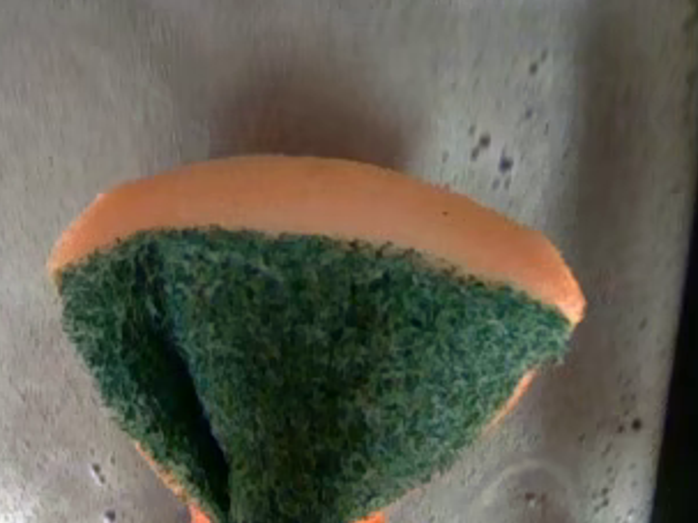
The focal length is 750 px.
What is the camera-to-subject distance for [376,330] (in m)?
0.07

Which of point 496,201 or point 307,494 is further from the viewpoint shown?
point 496,201

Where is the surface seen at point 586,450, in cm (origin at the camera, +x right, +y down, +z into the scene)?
(3.6, 2.9, 11.7)

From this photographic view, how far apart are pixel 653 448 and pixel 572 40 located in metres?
0.06

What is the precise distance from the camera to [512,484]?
11.6 centimetres

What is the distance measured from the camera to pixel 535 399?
11.6 centimetres

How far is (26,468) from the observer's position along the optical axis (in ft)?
0.36

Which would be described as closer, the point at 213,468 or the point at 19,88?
the point at 213,468

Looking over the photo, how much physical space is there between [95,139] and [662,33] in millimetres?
85

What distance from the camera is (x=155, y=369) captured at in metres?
0.08

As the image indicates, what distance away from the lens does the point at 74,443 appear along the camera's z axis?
11.2 centimetres

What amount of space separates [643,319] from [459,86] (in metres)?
0.04

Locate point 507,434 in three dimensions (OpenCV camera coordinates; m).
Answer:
(0.024, 0.026, 0.116)

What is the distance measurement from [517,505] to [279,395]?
5.8cm

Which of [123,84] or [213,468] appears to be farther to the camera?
[123,84]

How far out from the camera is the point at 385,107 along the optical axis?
11.2 cm

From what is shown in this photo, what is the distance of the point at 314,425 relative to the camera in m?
0.08

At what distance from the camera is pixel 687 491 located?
118 millimetres

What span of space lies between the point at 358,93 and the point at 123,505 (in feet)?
0.24

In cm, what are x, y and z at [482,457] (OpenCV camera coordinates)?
(2.0, 3.0, 11.6)
